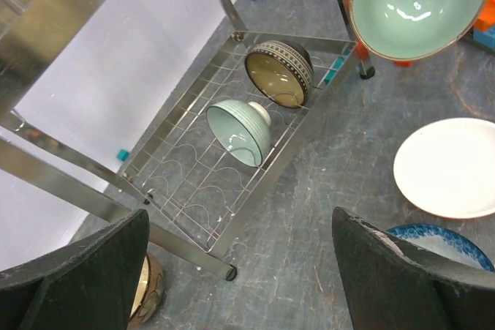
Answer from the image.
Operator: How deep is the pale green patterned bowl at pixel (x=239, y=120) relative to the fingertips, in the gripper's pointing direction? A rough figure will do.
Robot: about 24 centimetres
